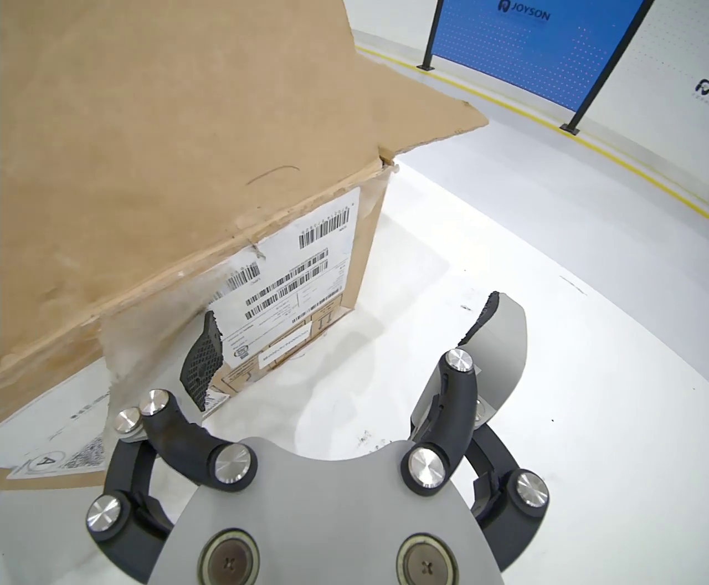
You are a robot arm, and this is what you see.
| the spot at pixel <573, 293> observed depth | 29.7 cm |
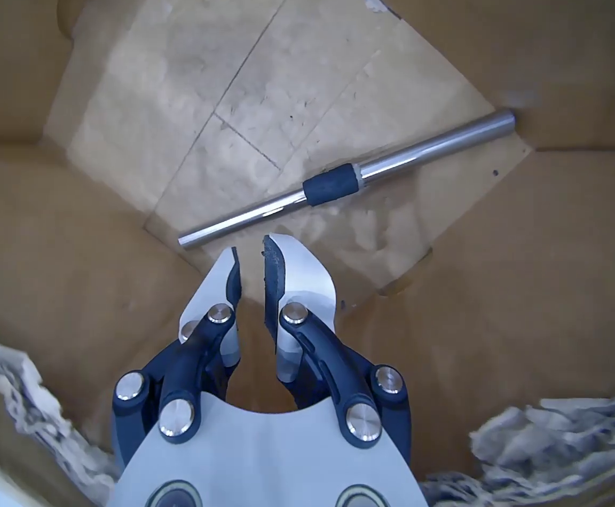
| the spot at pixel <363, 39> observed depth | 14.7 cm |
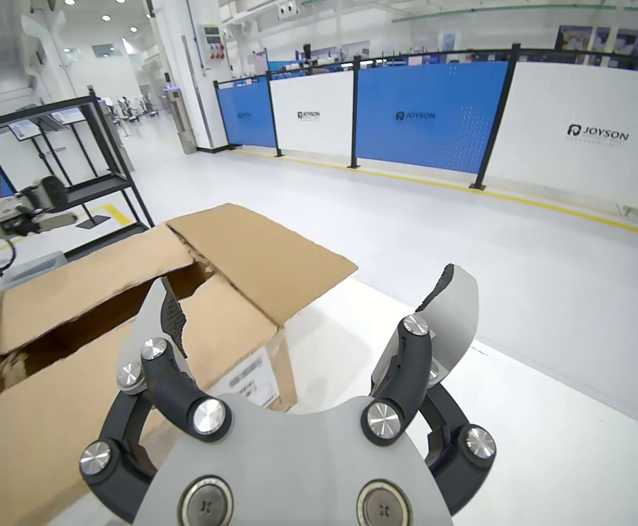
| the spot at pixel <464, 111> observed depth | 208.3 cm |
